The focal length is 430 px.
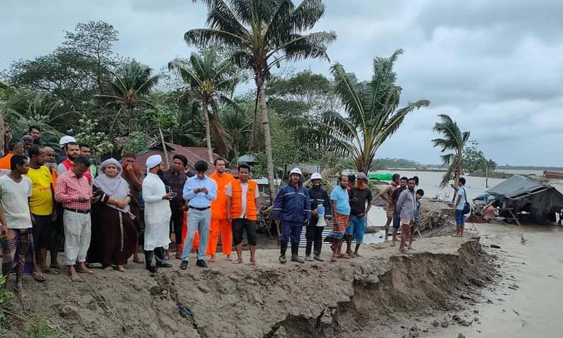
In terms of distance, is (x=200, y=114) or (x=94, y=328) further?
(x=200, y=114)

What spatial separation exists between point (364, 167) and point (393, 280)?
827 cm

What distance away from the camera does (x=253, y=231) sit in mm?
6878

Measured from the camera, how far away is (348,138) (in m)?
16.0

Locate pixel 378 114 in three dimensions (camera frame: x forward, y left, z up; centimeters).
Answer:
(1574, -365, 206)

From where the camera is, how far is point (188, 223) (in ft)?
20.8

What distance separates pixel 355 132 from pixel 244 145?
1202 centimetres

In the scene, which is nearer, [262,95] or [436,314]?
[436,314]

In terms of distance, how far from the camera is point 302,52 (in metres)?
15.0

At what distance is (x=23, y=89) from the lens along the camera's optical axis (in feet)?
79.7

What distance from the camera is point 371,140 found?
620 inches

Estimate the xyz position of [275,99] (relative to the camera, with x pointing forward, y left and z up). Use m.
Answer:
(33.63, 0.45, 5.47)

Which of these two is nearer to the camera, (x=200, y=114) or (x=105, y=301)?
(x=105, y=301)

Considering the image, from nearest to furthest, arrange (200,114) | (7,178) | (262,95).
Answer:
(7,178), (262,95), (200,114)

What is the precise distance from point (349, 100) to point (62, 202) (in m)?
12.3

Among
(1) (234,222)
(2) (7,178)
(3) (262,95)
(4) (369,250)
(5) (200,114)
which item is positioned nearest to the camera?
(2) (7,178)

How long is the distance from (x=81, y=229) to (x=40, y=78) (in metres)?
23.6

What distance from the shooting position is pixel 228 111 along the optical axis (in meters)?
26.0

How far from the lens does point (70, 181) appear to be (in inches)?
209

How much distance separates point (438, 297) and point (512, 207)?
633 inches

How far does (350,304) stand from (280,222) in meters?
1.84

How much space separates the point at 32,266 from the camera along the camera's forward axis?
5187 mm

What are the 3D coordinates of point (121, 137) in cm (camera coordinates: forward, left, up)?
(2300, 831, 166)
